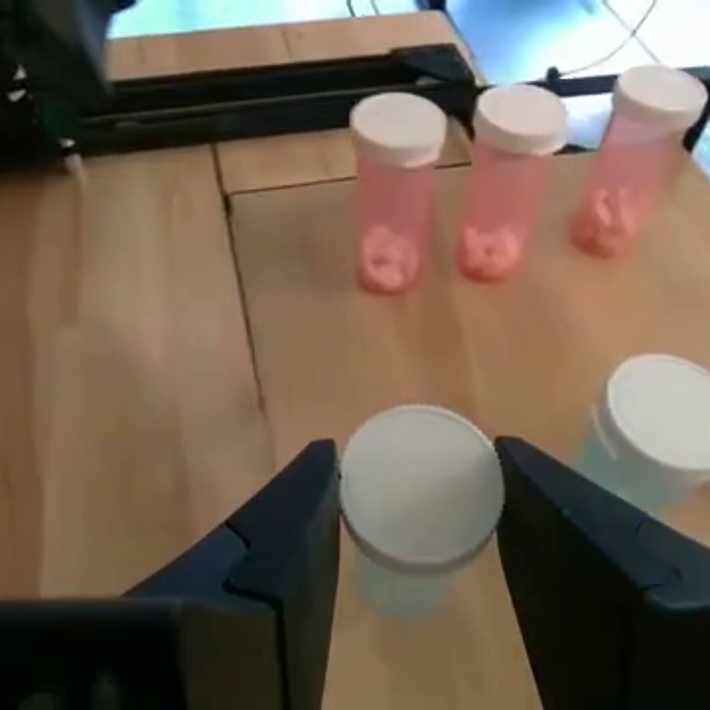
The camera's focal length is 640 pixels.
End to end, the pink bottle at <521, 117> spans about 6 cm.
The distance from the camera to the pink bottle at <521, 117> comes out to 18 cm.
